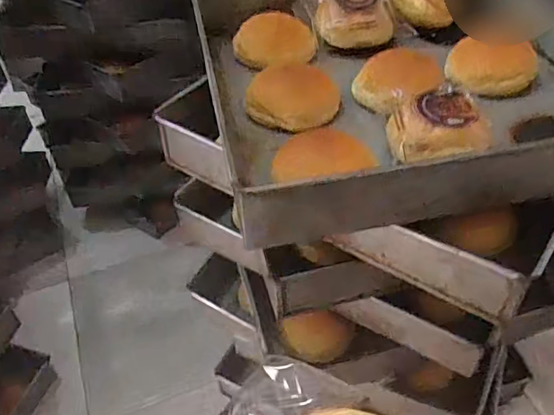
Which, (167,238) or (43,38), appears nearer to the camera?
(43,38)

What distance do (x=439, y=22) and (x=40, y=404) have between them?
0.956 metres

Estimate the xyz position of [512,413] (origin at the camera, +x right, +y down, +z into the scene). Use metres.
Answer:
(0.433, 0.378, 0.954)

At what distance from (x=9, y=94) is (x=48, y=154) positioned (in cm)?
16.2

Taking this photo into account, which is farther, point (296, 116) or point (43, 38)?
point (43, 38)

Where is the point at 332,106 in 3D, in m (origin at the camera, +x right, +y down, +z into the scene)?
(0.056, -0.102, 0.532)

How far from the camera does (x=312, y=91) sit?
1.725 feet

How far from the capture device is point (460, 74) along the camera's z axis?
22.41 inches

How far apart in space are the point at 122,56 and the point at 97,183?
0.323m

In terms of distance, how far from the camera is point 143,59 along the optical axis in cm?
120.1

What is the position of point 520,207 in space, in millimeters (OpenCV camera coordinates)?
(218, 0, 464)

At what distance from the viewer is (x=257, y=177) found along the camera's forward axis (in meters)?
0.464

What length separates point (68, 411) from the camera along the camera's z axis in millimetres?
1020

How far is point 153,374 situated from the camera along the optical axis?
111.0cm

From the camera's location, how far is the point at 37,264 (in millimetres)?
1258

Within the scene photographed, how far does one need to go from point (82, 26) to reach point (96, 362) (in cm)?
70.1

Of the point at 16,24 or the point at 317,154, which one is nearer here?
the point at 317,154

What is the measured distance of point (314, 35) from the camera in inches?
25.23

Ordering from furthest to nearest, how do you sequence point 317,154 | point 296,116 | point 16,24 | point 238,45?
point 16,24 → point 238,45 → point 296,116 → point 317,154

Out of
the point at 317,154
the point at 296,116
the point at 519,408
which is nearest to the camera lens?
the point at 317,154

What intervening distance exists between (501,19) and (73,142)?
38.62 inches

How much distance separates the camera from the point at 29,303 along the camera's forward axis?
3.948ft

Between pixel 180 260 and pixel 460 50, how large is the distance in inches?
34.88
